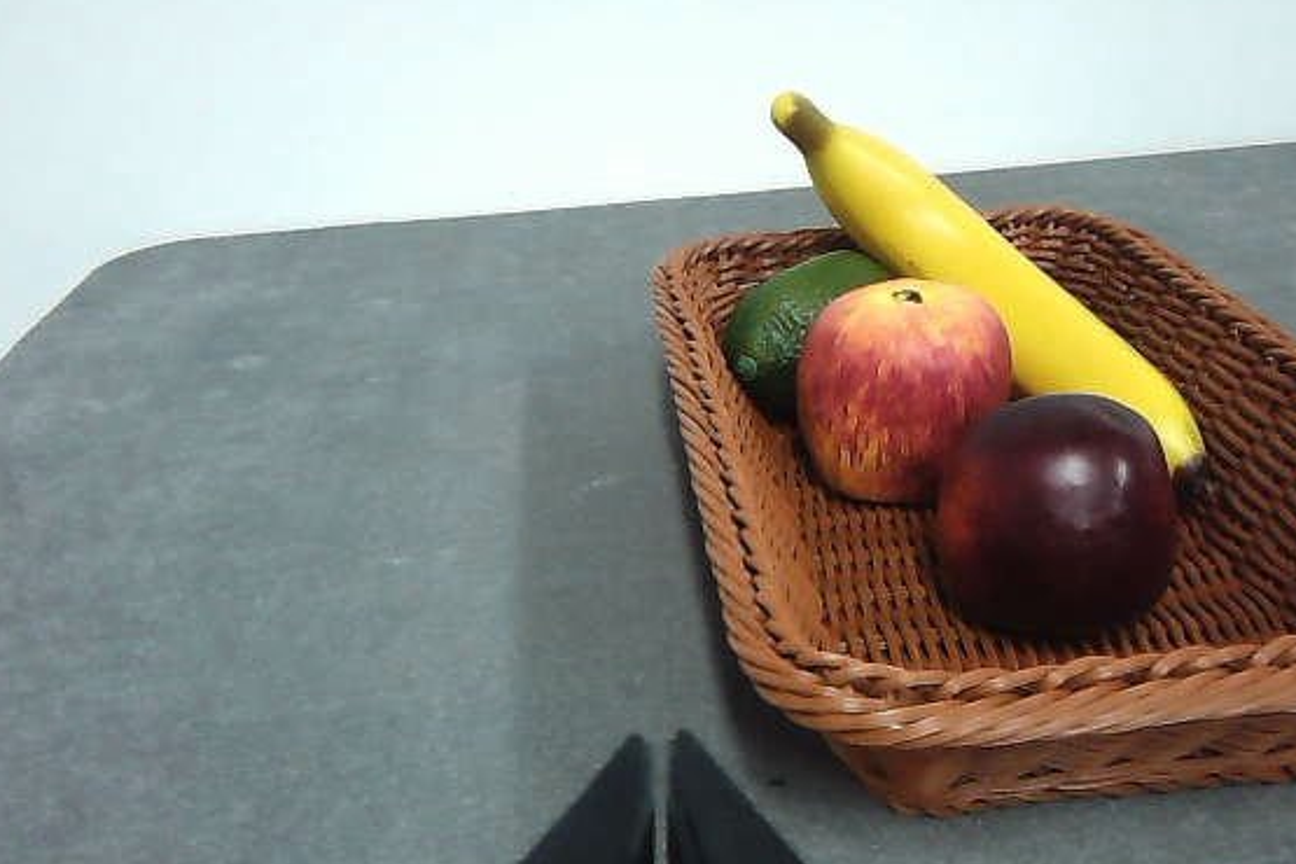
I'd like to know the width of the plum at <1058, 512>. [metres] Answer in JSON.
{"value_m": 0.062}
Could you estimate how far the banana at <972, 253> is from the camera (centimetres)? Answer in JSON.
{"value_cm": 38.7}
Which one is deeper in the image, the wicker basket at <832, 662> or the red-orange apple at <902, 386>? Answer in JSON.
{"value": "red-orange apple"}
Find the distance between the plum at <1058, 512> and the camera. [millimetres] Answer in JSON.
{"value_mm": 261}
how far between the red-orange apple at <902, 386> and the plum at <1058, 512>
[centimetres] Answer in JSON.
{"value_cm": 7.6}
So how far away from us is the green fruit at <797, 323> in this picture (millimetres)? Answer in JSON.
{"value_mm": 383}
